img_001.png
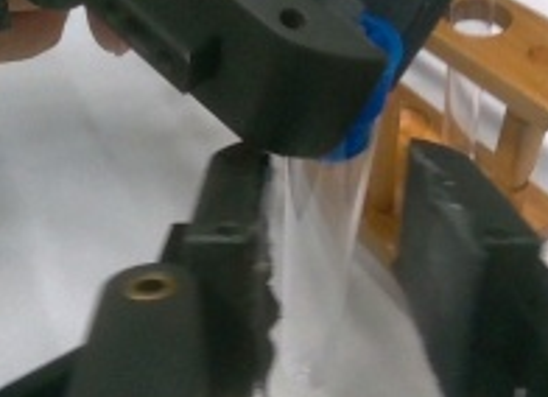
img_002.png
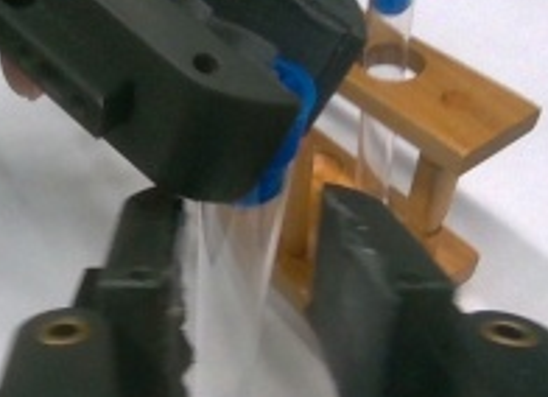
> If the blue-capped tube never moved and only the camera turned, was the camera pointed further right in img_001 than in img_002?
no
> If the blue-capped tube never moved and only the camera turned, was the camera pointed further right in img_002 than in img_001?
yes
